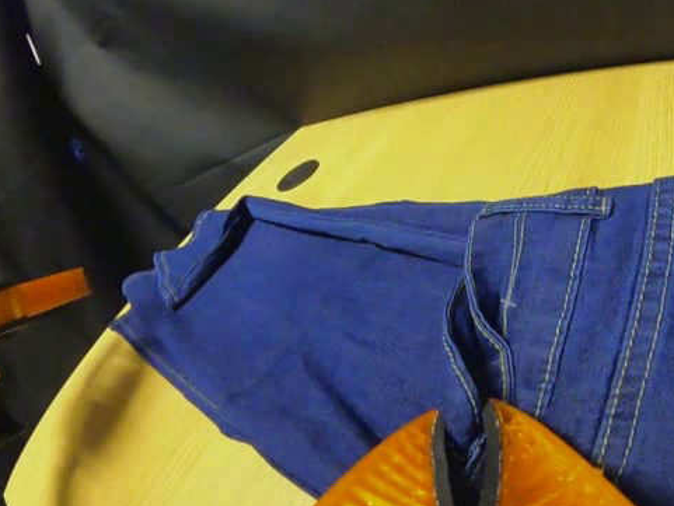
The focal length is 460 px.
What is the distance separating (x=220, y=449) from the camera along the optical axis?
25.6 cm

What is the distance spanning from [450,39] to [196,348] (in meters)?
0.367

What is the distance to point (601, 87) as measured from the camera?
305mm

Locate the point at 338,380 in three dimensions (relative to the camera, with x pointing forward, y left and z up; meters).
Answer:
(0.220, 0.002, -0.072)

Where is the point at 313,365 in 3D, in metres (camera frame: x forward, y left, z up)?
(0.238, 0.015, -0.068)

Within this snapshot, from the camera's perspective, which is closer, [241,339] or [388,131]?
[241,339]

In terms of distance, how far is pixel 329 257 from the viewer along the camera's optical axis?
0.311 meters

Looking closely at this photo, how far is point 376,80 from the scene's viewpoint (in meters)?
0.467

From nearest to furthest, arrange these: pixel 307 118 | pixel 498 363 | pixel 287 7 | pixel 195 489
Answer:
pixel 498 363 < pixel 195 489 < pixel 287 7 < pixel 307 118

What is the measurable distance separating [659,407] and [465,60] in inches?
15.08

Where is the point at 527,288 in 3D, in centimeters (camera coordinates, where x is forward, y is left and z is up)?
(16.8, -7.5, -1.7)

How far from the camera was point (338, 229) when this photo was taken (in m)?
0.309

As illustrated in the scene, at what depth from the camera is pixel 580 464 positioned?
94 millimetres

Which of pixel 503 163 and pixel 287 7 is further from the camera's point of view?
pixel 287 7

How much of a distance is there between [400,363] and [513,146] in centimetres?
21.3

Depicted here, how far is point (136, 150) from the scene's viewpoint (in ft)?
2.558

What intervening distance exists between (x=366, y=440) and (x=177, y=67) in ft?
2.088

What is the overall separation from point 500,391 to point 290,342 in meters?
0.143

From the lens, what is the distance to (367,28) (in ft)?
1.318

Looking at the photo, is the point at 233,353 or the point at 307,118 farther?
the point at 307,118

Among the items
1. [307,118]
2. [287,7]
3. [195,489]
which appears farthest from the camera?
[307,118]

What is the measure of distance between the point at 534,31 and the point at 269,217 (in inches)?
11.50

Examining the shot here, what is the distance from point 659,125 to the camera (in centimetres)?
23.6
